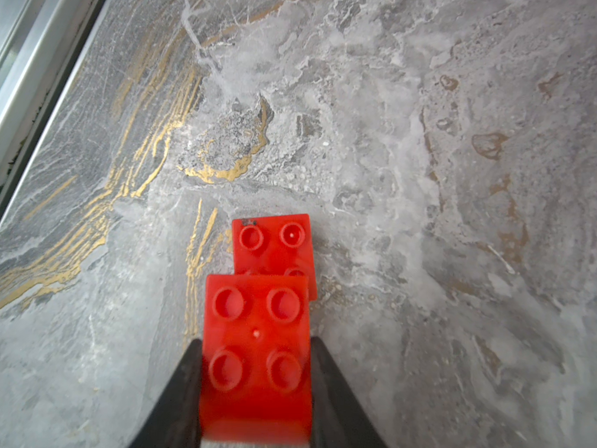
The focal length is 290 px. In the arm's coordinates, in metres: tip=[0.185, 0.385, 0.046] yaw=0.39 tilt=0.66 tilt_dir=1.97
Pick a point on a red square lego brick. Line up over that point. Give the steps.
Red square lego brick: pixel (254, 316)
Spot straight below the gripper: (260, 355)
Error right in the image ~ -0.002 m
Error up in the image ~ 0.015 m
Image right, in the arm's axes = (cos(yaw), sin(yaw)) = (cos(0.39), sin(0.39)) = (0.925, 0.380)
Image up, in the arm's axes = (-sin(yaw), cos(yaw)) = (-0.380, 0.925)
Move = error right * image right + error up * image up = -0.002 * (0.925, 0.380) + 0.015 * (-0.380, 0.925) = (-0.008, 0.013) m
Goal = tip + move = (0.185, 0.385) + (-0.008, 0.013) = (0.177, 0.398) m
Distance to move = sqrt((-0.008)**2 + 0.013**2) = 0.015 m
Lined up before the move (within 0.02 m)? 0.015 < 0.02, so yes
